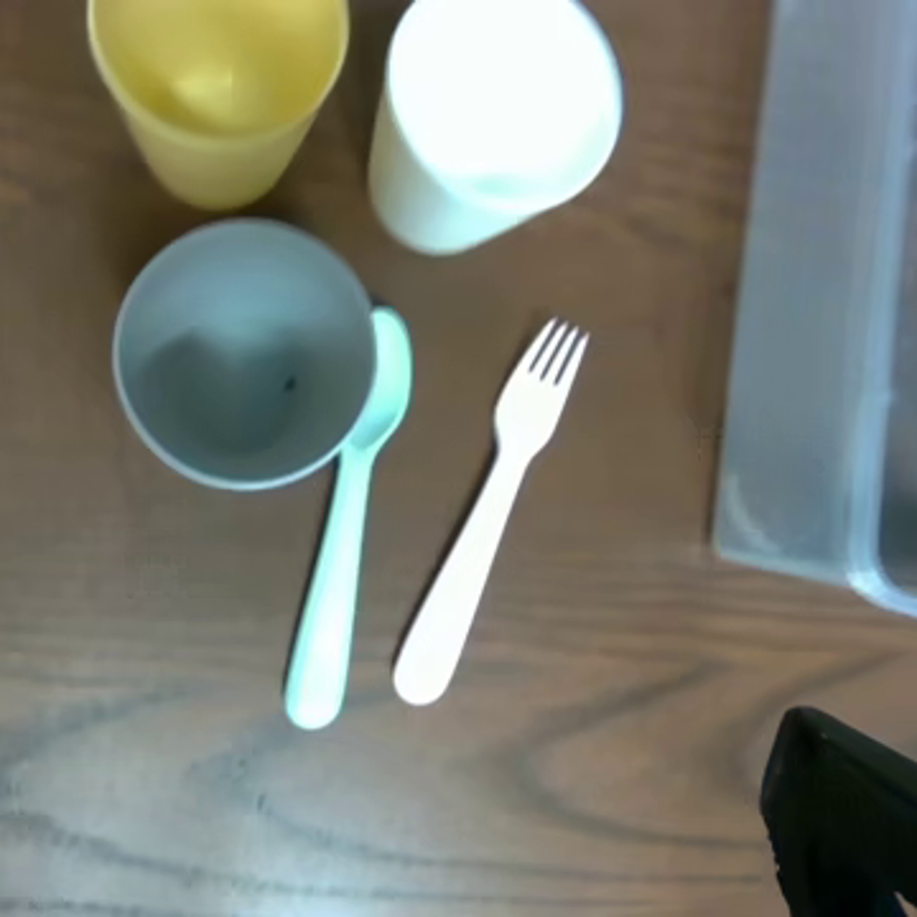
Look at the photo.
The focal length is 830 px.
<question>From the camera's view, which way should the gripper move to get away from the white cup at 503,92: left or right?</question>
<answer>left</answer>
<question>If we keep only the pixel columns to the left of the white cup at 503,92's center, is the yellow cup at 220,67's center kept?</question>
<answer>yes</answer>
